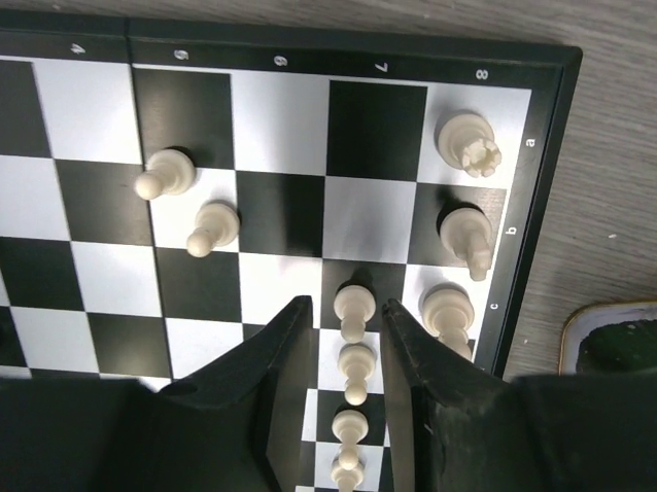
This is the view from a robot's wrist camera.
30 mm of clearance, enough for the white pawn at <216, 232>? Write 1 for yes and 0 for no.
1
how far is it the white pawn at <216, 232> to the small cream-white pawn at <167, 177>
23 mm
